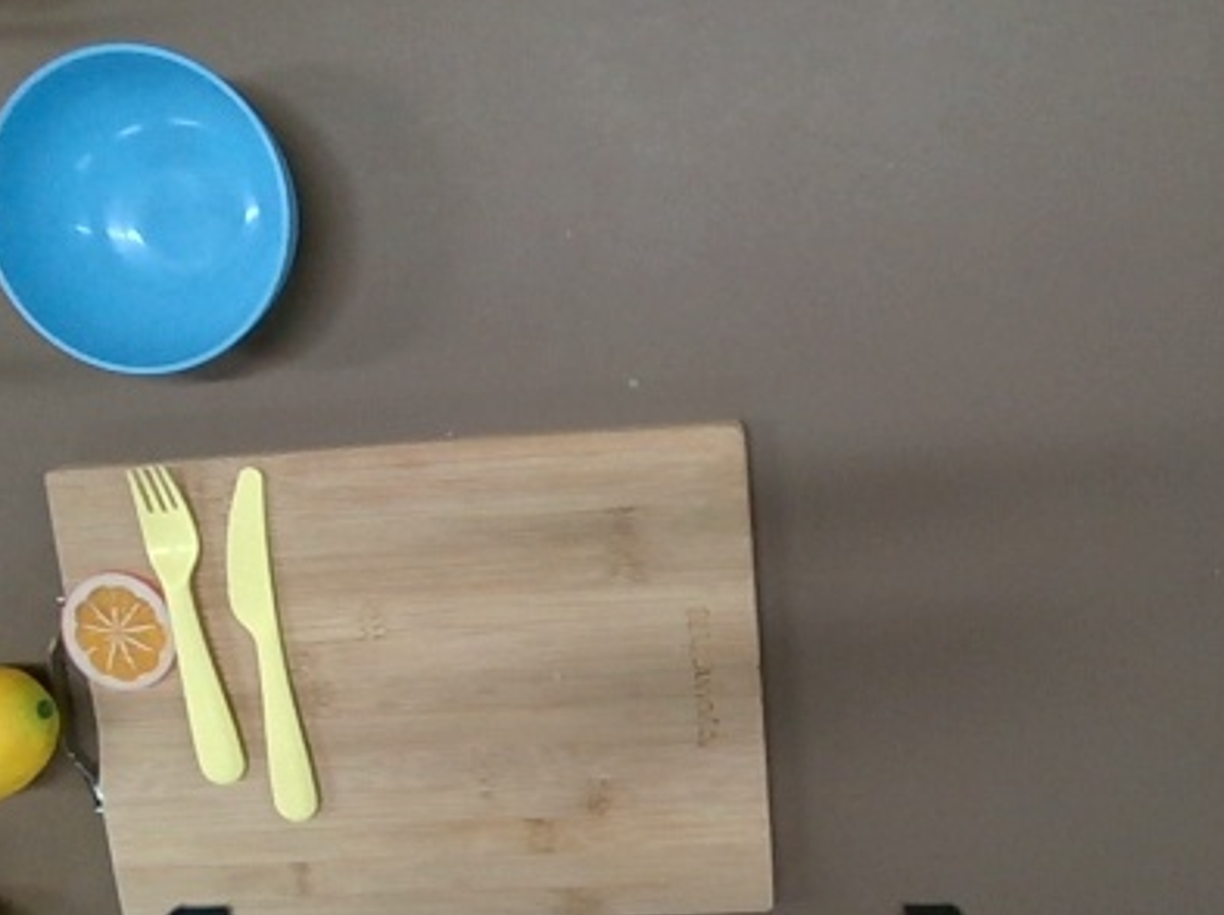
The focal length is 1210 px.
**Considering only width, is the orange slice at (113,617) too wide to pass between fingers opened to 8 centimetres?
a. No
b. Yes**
a.

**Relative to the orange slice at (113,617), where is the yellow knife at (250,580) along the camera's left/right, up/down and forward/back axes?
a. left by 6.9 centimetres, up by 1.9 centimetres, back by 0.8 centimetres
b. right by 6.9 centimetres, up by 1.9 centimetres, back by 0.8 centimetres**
b.

